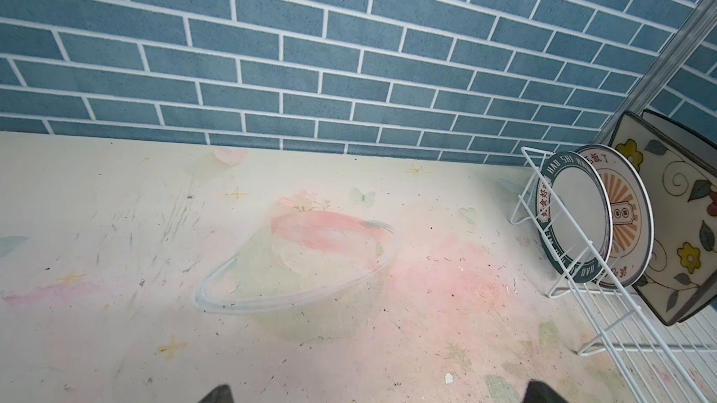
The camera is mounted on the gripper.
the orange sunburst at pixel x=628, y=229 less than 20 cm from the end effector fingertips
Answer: No.
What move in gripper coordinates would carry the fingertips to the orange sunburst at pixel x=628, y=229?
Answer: 32.7 cm to the right, 8.6 cm down, 27.1 cm forward.
